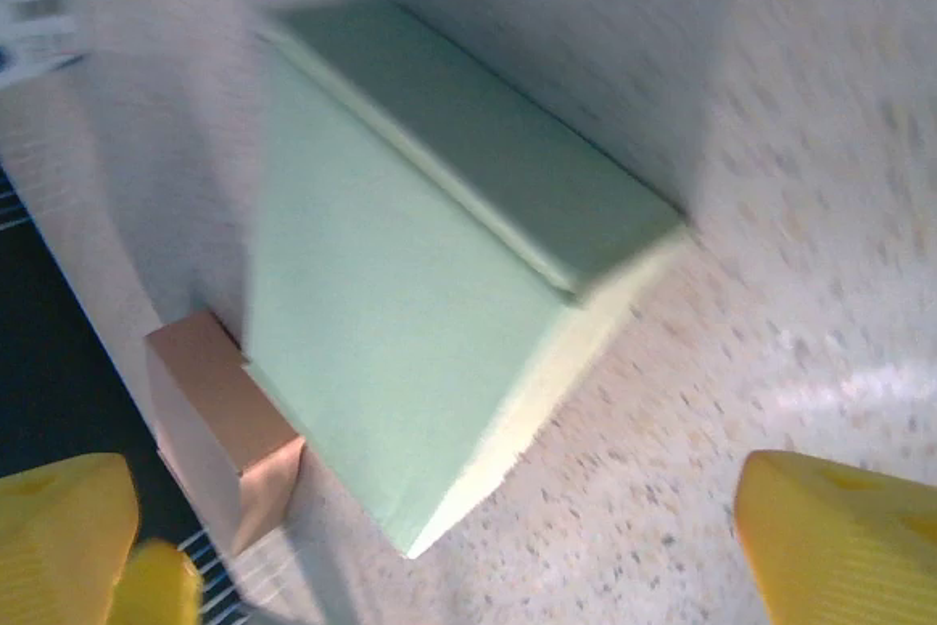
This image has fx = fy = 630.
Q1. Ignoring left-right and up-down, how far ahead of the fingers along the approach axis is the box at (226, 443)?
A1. about 0.19 meters

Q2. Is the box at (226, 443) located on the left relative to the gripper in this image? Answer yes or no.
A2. yes

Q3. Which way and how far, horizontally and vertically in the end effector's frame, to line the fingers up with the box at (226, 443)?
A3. left by 0.11 meters / down by 0.17 meters

